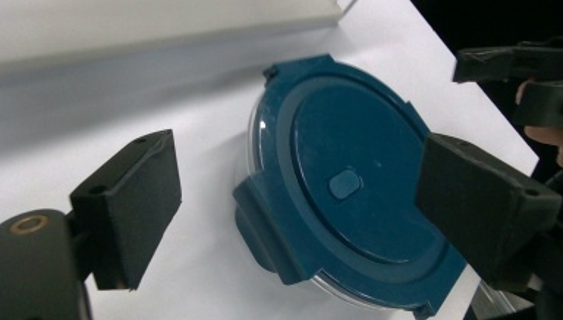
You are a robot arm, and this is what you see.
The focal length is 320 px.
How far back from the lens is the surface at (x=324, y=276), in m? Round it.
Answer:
Around 0.14 metres.
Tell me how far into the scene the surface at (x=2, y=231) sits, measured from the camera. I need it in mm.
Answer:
Around 63 millimetres.
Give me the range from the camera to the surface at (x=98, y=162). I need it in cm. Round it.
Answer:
Around 17 centimetres.
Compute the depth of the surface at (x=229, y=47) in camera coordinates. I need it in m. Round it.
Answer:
Around 0.26 metres.
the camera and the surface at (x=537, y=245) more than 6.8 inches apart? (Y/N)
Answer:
N.
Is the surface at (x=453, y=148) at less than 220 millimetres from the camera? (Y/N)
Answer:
Y.
